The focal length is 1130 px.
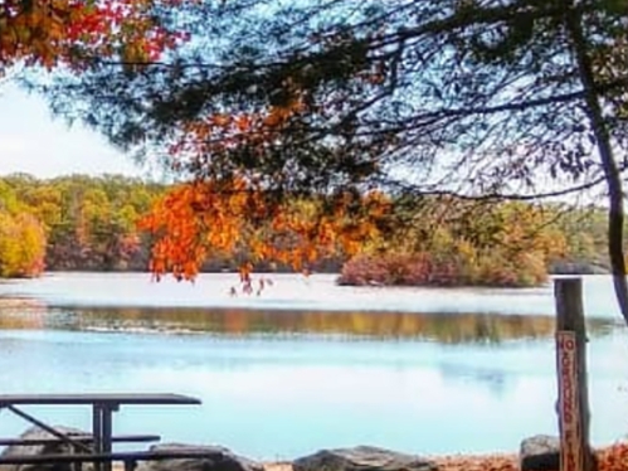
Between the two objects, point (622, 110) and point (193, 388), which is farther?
point (193, 388)

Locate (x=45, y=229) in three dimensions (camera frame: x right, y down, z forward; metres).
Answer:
(-13.26, -0.34, 55.15)

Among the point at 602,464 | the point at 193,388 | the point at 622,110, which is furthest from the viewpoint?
the point at 193,388

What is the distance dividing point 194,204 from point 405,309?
31761mm

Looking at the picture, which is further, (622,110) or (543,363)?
(543,363)

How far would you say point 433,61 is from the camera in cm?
590

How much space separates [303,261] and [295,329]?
22.6m

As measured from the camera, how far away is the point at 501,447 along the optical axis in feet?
44.1

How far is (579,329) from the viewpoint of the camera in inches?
230

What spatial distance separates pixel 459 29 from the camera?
5.78 metres

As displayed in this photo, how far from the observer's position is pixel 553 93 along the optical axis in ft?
19.3

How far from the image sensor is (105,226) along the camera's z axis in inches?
2105

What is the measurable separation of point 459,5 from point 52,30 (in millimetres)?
1977

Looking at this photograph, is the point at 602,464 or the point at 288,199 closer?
the point at 288,199

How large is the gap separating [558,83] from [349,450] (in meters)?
4.90

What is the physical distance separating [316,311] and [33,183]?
25646 mm

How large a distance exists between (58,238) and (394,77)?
5410 cm

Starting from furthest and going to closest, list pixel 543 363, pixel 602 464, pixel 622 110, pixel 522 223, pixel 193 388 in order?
pixel 543 363
pixel 193 388
pixel 602 464
pixel 522 223
pixel 622 110

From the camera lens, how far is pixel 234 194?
20.7 ft

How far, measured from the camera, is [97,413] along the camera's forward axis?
6.98 meters

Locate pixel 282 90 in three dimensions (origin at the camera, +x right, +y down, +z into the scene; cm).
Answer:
(-18, -74, 592)

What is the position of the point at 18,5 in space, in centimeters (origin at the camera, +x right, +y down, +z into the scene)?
(-135, -106, 512)

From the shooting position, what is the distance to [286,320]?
3308 centimetres
